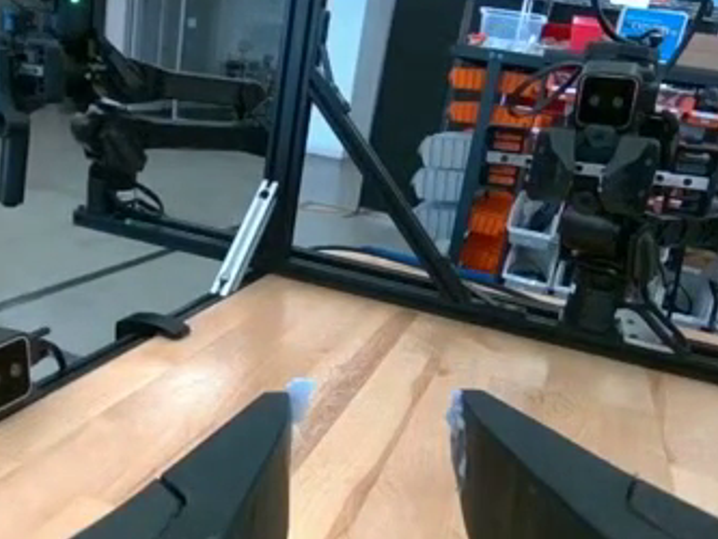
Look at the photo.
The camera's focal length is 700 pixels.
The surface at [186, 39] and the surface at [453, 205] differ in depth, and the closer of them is the surface at [453, 205].
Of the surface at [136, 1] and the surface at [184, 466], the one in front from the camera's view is the surface at [184, 466].
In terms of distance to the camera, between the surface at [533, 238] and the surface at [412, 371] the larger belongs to the surface at [533, 238].
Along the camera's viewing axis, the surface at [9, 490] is 0.37m out.
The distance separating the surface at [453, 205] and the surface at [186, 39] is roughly 2.92m.
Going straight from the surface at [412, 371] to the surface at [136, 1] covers 5.04m.
